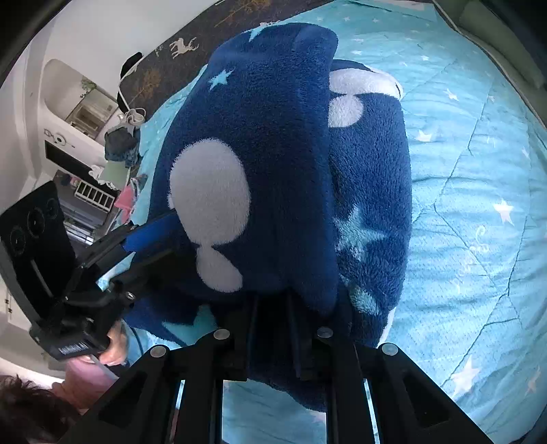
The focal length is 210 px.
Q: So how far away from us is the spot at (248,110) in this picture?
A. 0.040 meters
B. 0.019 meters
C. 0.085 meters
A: C
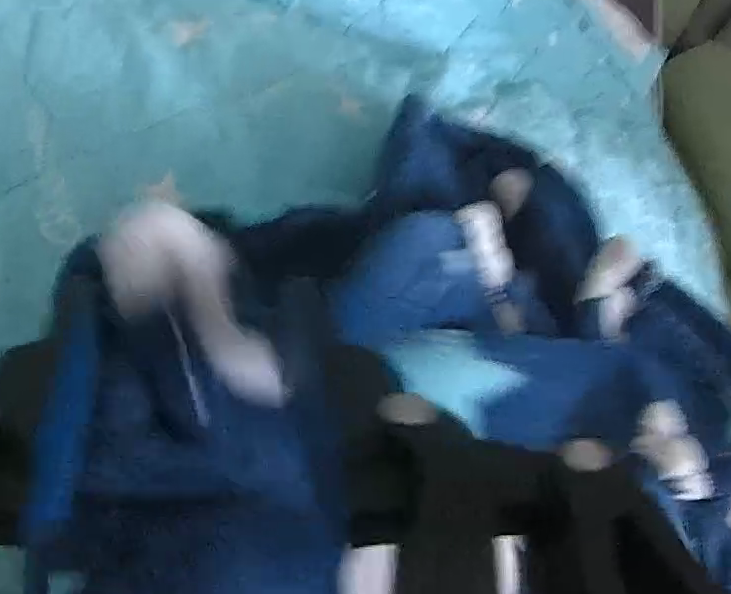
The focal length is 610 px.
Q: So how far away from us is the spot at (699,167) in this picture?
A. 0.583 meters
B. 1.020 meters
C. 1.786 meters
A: B
